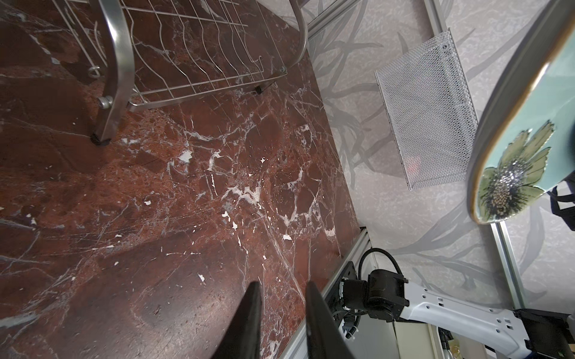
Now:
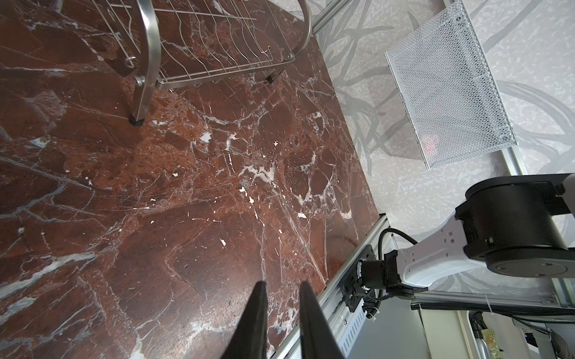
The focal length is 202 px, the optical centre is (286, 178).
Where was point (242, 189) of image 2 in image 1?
[224, 214]
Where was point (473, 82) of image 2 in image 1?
[455, 109]
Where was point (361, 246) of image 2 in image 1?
[343, 264]
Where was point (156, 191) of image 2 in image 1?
[123, 224]
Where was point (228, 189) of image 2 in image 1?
[209, 215]
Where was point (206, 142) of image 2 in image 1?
[186, 162]
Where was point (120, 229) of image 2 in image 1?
[73, 276]
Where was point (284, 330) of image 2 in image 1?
out of view
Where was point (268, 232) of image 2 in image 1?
[252, 260]
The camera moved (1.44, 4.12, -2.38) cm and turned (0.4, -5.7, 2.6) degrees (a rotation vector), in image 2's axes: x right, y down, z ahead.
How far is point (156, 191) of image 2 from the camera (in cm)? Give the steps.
Same point in image 1: (123, 224)
Lens distortion: small
Without the rotation = (123, 224) rotated by (-0.4, 5.7, -2.6) degrees = (156, 229)
Disparity in y = 229 - 191 = 38 px
Pixels from centre = 229 - 178 = 51 px
Depth = (focal length * move down - pixels from centre * move ahead) / disparity = (202 * 4.12 - 51 * (-2.38)) / 38 = (832.24 - (-121.38)) / 38 = 953.62 / 38 = 25.1 cm
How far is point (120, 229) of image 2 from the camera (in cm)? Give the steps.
Same point in image 1: (73, 276)
Lens distortion: small, but non-square pixels can throw off triangulation
Depth by eye ≈ 22.5 cm
